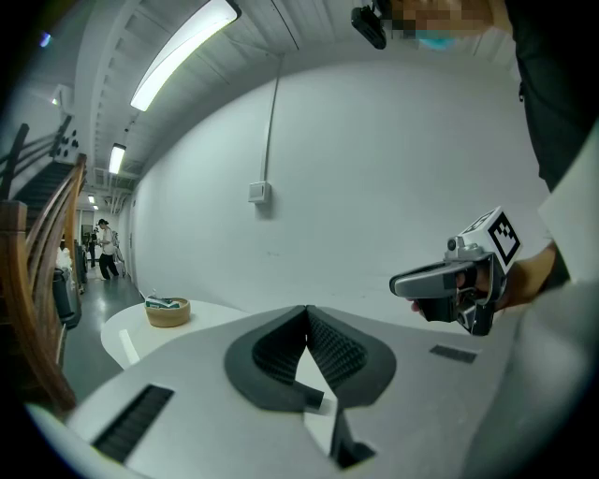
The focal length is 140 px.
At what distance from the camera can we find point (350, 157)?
48.0 cm

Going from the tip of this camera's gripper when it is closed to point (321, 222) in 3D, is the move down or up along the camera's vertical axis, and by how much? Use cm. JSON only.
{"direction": "up", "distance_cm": 11.3}

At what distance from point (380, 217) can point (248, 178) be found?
2.019 feet

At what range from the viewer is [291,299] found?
0.551 meters

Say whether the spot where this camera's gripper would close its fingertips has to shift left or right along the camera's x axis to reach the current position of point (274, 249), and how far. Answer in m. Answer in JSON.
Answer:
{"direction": "left", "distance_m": 0.119}

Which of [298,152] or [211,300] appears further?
[211,300]

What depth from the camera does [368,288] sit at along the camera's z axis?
17.73 inches

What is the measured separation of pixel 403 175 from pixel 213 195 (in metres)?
0.944

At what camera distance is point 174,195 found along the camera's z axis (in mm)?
971

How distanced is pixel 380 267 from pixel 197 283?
40.65 inches

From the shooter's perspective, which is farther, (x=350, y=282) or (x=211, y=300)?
(x=211, y=300)

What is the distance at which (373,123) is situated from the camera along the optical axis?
0.441 meters

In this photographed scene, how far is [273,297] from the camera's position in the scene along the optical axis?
1.907 ft

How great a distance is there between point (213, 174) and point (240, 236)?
0.473 meters

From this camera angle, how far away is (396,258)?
420 millimetres

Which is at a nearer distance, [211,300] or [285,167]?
[285,167]

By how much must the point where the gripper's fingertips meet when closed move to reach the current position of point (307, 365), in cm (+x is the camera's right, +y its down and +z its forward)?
(1.2, 33.7, 23.5)

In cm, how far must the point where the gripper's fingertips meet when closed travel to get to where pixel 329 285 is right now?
42.1

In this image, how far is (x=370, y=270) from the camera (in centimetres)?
45.2

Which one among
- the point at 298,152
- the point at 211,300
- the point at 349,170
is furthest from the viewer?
the point at 211,300

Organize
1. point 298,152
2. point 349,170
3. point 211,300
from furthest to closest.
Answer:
point 211,300 > point 298,152 > point 349,170

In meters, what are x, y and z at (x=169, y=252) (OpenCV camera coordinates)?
(-1.143, 0.123, 0.967)

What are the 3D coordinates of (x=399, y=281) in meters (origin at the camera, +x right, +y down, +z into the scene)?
(0.126, 0.056, 0.156)

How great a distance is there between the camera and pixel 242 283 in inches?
25.37

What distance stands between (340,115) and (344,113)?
0.075 feet

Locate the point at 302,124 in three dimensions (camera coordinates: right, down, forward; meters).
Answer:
(0.008, -0.527, 0.552)

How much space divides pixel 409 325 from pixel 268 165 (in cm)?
87.9
